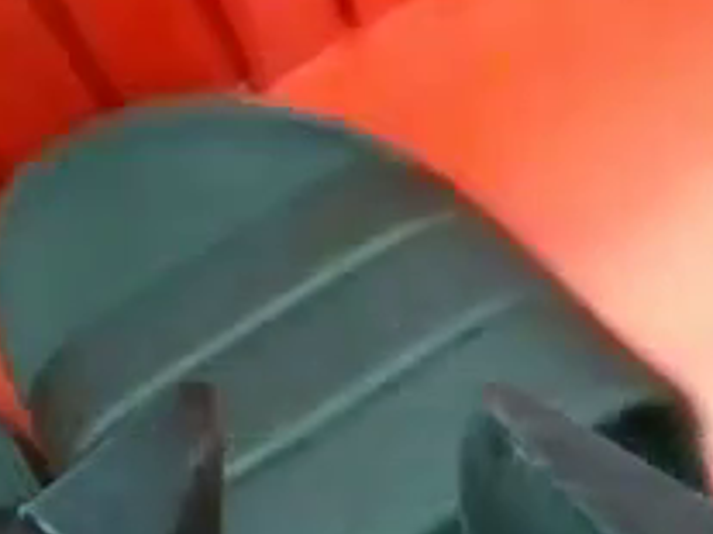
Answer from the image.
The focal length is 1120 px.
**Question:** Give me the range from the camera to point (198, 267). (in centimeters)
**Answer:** Around 20.8 cm.

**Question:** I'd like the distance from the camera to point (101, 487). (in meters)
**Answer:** Point (101, 487) sits about 0.078 m away.

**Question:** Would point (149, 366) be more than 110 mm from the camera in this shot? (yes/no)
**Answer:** yes

